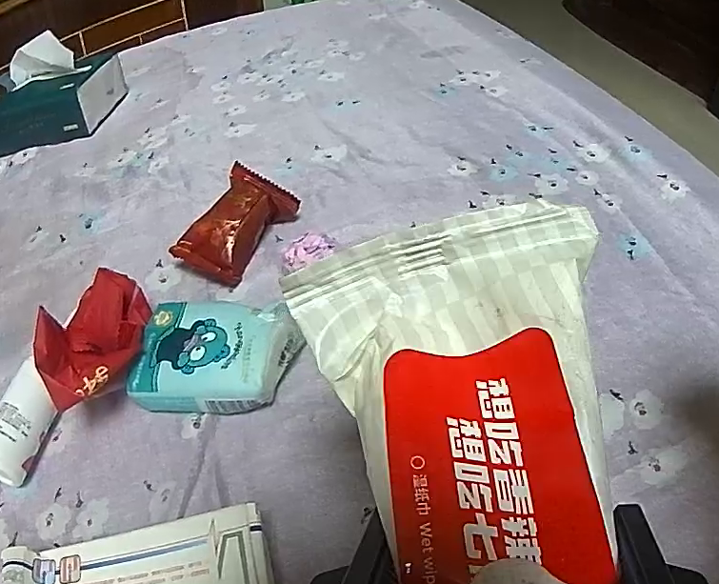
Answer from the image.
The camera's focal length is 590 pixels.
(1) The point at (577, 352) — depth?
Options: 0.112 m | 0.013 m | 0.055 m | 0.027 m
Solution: 0.112 m
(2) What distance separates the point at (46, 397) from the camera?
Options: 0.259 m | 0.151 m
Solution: 0.259 m
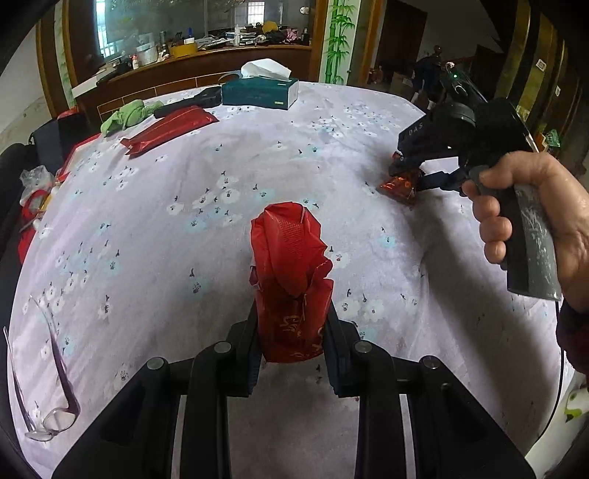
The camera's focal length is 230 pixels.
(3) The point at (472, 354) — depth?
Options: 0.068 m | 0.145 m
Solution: 0.145 m
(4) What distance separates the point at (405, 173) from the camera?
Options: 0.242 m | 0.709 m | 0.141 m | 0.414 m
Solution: 0.242 m
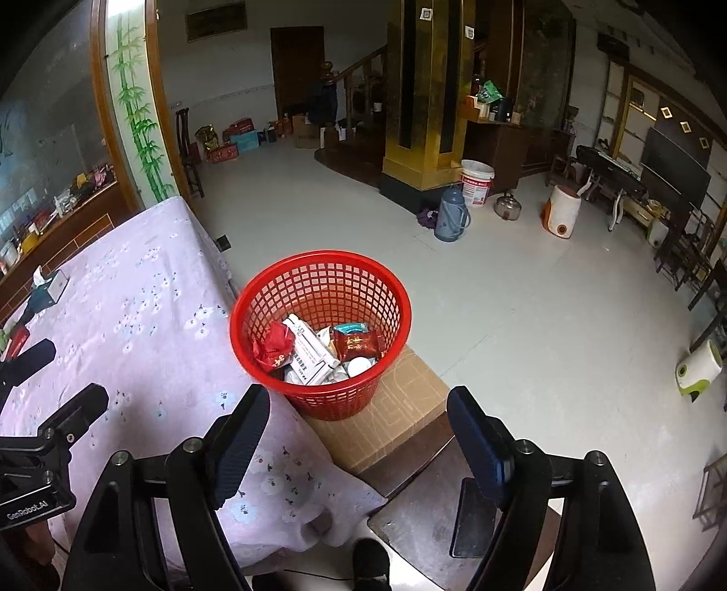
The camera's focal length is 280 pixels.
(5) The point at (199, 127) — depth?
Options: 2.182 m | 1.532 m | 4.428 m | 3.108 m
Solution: 3.108 m
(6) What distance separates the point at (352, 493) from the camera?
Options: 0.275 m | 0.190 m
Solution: 0.275 m
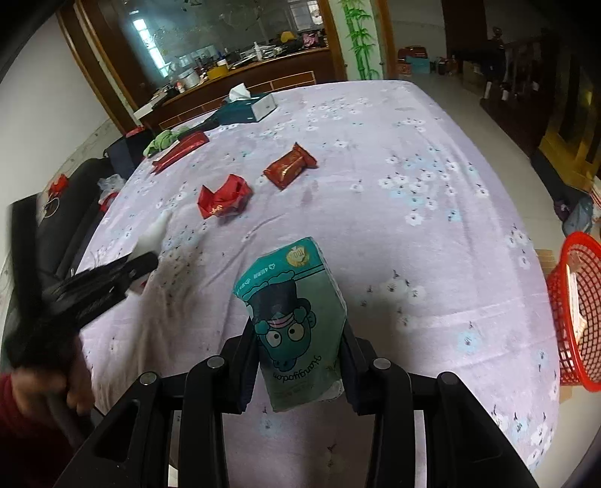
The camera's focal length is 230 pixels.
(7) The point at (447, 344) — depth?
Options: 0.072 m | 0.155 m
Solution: 0.155 m
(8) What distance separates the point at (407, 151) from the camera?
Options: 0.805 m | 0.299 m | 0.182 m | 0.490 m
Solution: 0.299 m
